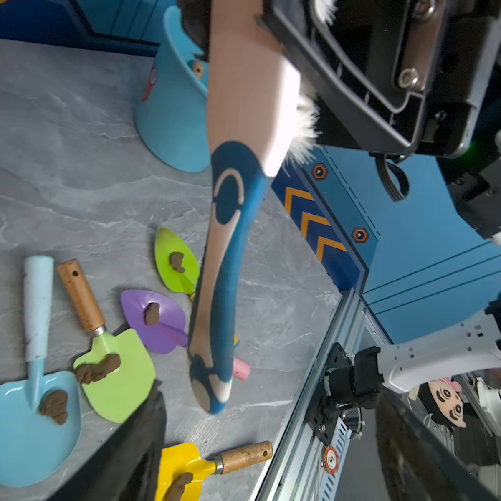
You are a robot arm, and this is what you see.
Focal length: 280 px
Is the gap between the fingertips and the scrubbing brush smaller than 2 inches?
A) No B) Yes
A) No
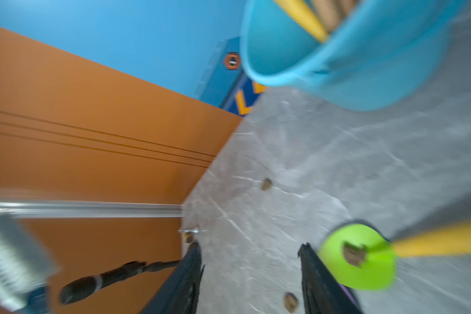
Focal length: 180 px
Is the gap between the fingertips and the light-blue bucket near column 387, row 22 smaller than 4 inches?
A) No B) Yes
A) No
